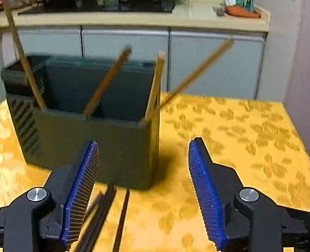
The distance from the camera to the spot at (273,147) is 17 in.
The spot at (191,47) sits 38 in from the camera.
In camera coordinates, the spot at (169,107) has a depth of 22 in.
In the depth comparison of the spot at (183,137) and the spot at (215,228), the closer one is the spot at (215,228).
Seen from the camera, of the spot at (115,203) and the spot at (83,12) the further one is the spot at (83,12).
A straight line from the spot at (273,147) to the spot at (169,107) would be 9 in long.
